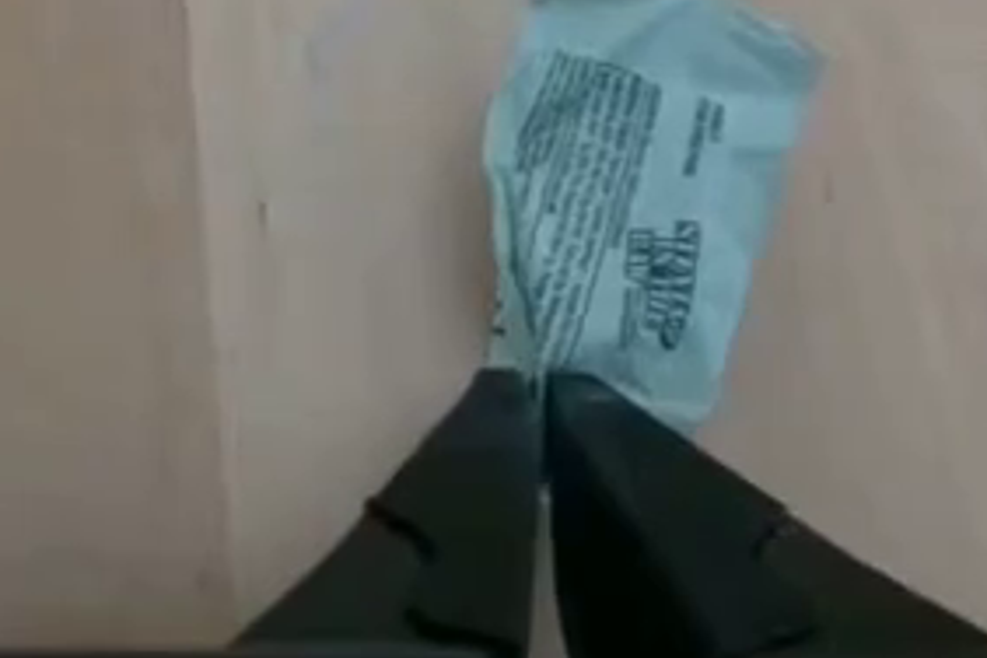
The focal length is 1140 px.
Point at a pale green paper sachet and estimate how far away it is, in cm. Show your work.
Position in the image: (645, 113)
Opposite edges: (486, 141), (770, 230)
Size in the image = √((770 - 486)² + (230 - 141)²) = 298 px
Physical size ≈ 3.1 cm
Depth = focal length × physical size / size in the image = 1140 × 3.1 / 298 = 11.9 cm
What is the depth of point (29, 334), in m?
0.106
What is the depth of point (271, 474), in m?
0.106
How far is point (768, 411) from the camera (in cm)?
12.4
